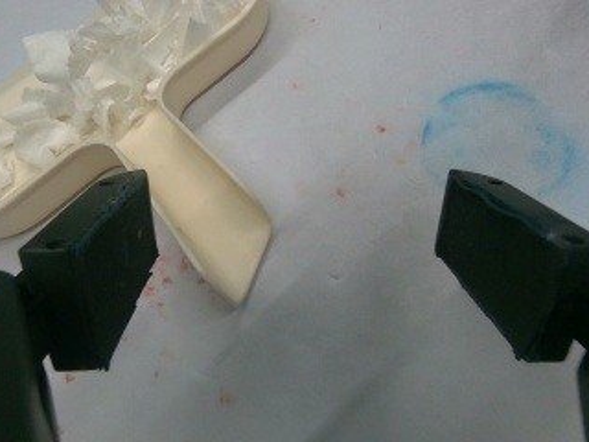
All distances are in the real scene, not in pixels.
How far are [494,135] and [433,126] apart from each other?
0.020m

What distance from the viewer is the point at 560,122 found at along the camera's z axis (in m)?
0.134

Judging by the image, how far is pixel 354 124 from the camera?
0.494 ft

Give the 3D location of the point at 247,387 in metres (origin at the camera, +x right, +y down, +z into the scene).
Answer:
(-0.014, 0.050, 0.119)

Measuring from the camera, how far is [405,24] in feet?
0.543

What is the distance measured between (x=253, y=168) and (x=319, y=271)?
48 millimetres

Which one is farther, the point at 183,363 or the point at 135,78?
the point at 135,78

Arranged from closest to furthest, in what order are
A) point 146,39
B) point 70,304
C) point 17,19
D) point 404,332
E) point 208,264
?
1. point 70,304
2. point 404,332
3. point 208,264
4. point 146,39
5. point 17,19

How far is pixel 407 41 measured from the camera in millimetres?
162

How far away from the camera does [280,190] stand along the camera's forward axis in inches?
5.70

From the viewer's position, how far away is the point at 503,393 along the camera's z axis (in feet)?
0.349

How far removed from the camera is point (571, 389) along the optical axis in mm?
104

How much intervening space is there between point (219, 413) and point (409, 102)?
0.408 ft

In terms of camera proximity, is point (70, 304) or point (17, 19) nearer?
point (70, 304)

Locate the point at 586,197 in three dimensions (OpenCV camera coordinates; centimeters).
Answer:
(8.7, -0.7, 12.3)

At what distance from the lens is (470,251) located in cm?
9.3

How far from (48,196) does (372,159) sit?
0.127 metres

